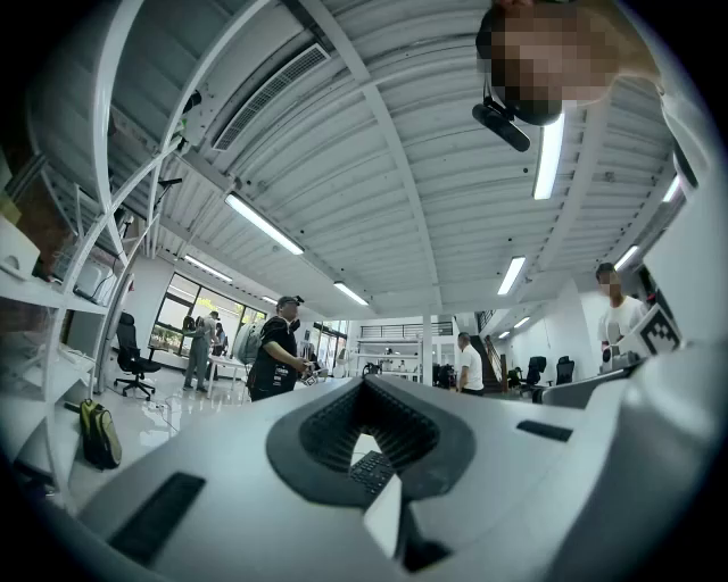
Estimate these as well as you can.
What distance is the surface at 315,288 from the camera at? 169.2 inches
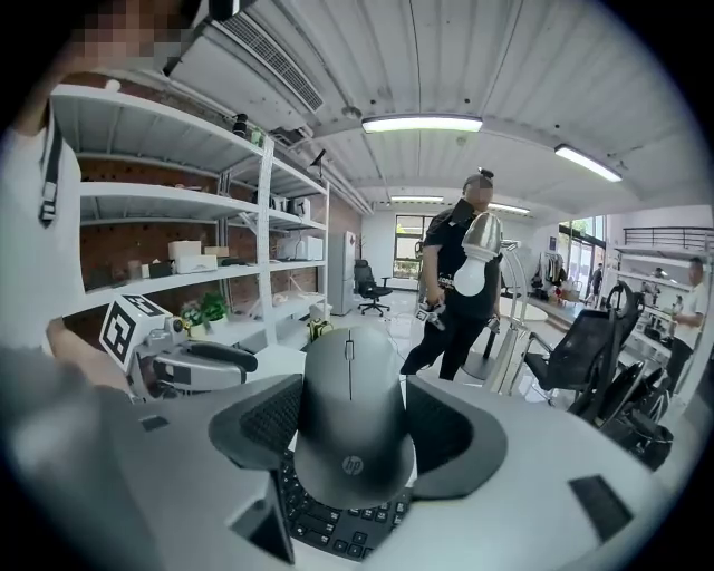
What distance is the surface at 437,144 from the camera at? 75.0 inches
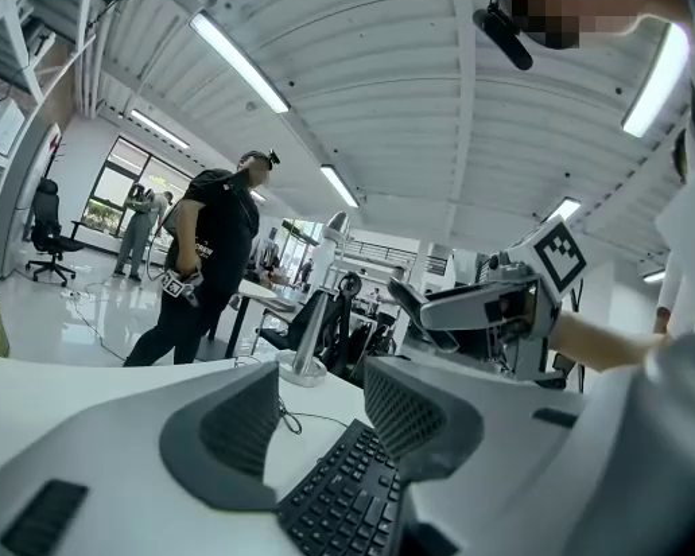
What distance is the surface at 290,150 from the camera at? 110.7 inches
